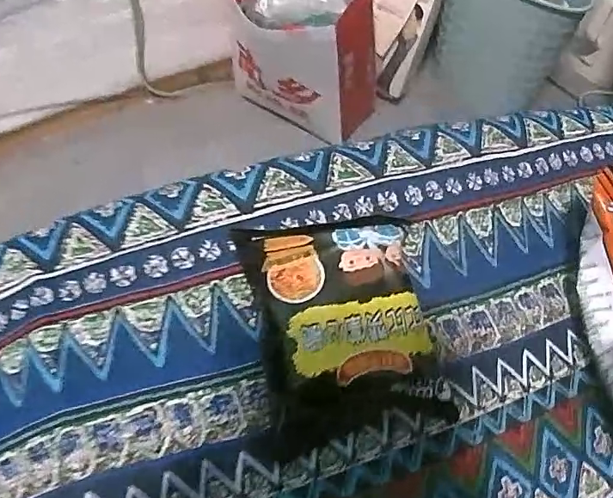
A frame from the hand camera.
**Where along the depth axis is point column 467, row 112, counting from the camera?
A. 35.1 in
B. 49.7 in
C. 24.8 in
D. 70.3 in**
A.

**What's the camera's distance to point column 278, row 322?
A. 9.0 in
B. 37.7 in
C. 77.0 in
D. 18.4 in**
A.

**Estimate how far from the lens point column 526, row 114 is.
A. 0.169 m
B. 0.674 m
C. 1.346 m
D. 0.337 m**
D.

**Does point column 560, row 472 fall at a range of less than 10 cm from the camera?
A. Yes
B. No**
B.

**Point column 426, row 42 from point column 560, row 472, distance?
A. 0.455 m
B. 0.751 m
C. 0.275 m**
B.

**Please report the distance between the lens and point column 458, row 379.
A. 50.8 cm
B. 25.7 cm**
B.

